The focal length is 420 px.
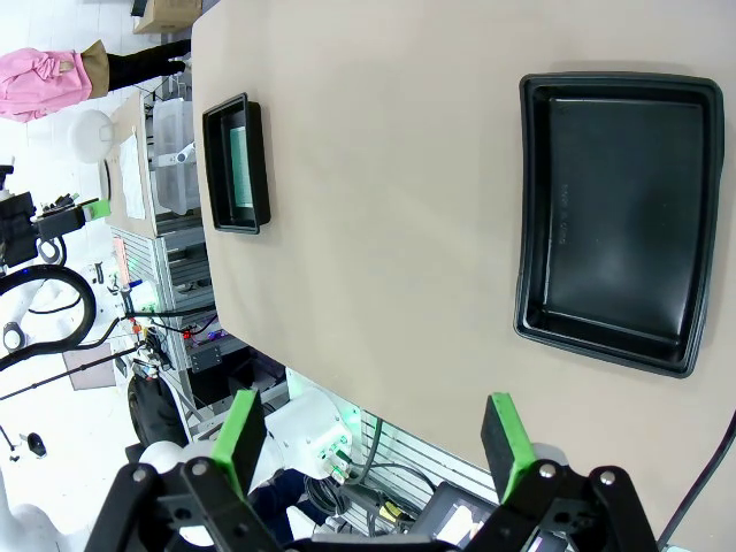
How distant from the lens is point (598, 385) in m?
0.29

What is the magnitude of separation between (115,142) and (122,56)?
888 mm

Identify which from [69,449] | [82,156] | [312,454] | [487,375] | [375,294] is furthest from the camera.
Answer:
[69,449]

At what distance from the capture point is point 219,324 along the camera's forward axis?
81.22 inches

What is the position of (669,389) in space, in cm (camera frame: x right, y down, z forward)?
(22.6, 7.6, 24.2)

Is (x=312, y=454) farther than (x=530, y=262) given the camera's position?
Yes

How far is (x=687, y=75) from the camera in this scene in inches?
7.13

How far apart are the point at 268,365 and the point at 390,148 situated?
2293mm

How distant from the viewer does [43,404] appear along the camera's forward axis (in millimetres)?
2111

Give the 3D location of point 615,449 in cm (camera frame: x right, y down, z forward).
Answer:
(20.9, 13.6, 28.3)

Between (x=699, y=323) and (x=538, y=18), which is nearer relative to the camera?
(x=699, y=323)

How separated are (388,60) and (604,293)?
27.8cm

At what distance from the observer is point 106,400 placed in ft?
7.89

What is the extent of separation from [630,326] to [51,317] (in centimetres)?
261.0

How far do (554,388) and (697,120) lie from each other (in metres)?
0.24

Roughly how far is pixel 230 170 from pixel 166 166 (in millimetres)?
1242

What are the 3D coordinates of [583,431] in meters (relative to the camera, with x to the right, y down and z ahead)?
(0.185, 0.124, 0.304)

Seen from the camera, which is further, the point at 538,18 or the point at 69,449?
the point at 69,449

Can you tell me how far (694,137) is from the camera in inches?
7.52

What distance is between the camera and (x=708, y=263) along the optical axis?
0.18 metres

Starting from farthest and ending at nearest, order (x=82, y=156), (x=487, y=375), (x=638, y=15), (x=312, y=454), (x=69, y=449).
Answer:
1. (x=69, y=449)
2. (x=82, y=156)
3. (x=312, y=454)
4. (x=487, y=375)
5. (x=638, y=15)

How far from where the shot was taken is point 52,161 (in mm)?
2167

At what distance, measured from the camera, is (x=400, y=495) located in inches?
29.32
